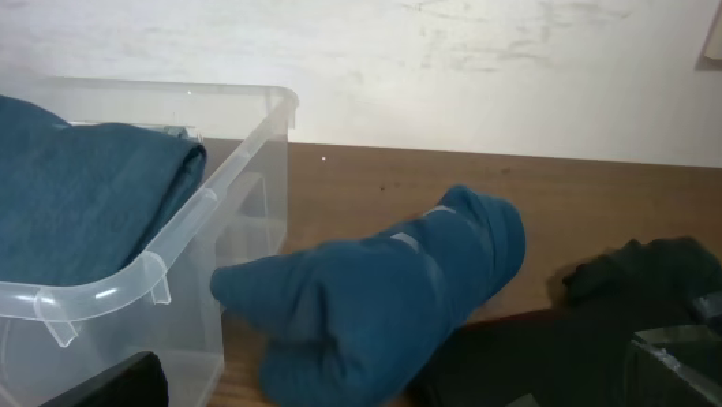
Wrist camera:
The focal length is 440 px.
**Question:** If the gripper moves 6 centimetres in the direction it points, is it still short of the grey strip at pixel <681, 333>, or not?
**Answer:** Yes

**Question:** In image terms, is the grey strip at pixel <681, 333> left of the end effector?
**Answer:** No

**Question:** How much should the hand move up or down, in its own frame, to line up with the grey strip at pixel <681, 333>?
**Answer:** Down: 10.3 centimetres

